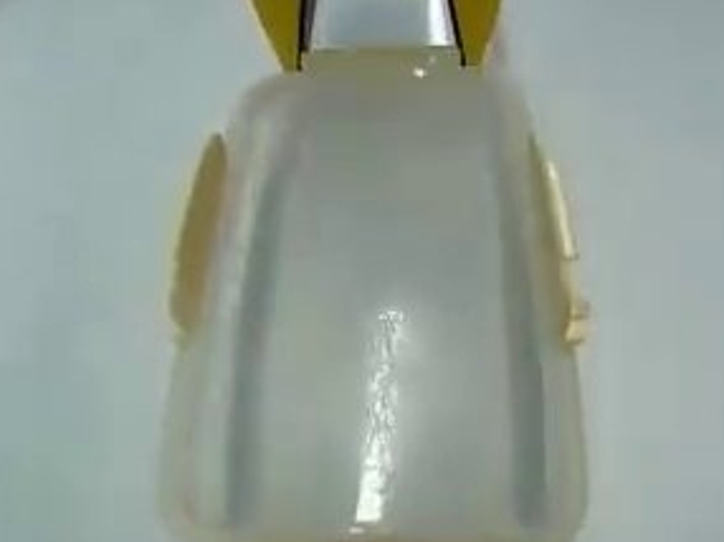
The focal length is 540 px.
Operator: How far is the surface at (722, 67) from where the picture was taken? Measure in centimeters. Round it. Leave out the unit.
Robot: 25
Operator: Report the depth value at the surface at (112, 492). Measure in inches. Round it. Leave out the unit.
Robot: 7
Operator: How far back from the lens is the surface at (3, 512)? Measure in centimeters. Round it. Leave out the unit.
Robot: 18
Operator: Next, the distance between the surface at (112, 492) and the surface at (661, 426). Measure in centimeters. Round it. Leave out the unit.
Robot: 21
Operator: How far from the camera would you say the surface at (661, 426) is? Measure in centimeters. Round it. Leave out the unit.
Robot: 16
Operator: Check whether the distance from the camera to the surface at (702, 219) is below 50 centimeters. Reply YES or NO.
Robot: YES
